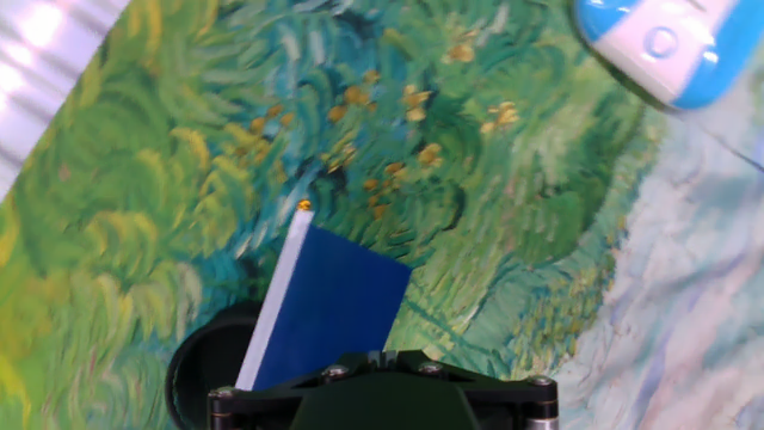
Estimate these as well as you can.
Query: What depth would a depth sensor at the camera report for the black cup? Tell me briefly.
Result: The black cup sits 42.7 centimetres from the camera.
